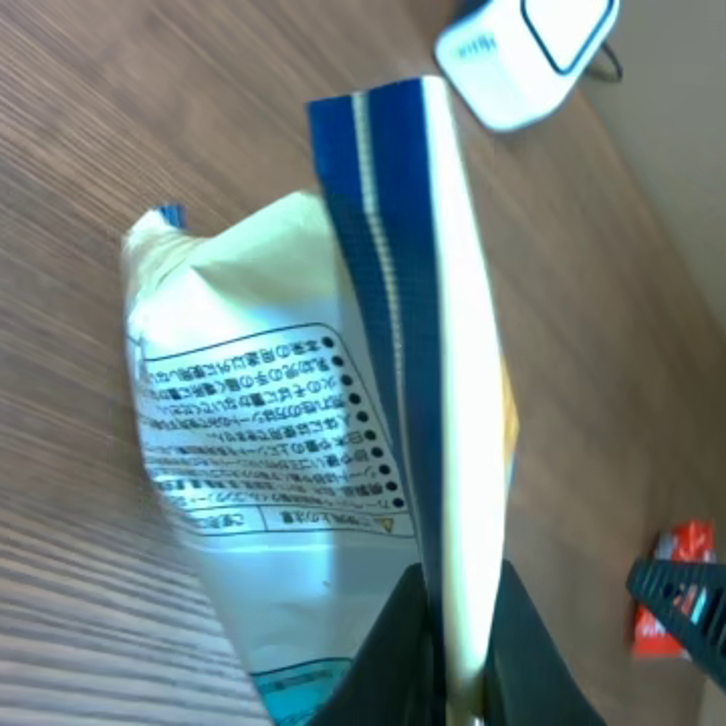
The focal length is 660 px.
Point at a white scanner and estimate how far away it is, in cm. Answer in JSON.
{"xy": [527, 51], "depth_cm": 44.0}
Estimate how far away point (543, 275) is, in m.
0.567
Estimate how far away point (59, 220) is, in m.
0.274
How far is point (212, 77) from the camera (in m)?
0.328
